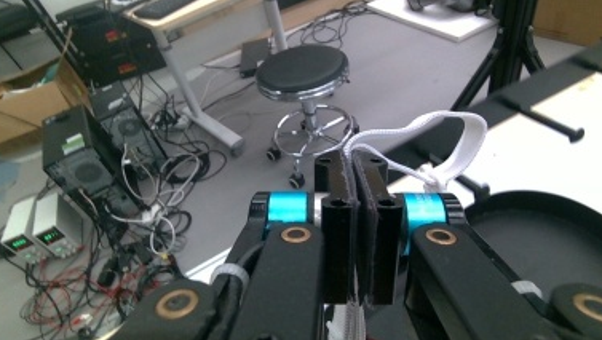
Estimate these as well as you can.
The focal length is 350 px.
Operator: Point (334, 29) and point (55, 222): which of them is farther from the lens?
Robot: point (334, 29)
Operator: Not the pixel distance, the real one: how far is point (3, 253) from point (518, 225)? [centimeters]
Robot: 177
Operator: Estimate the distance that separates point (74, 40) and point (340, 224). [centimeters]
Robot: 265
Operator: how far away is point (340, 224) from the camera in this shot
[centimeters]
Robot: 8
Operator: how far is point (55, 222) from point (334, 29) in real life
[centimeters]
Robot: 198
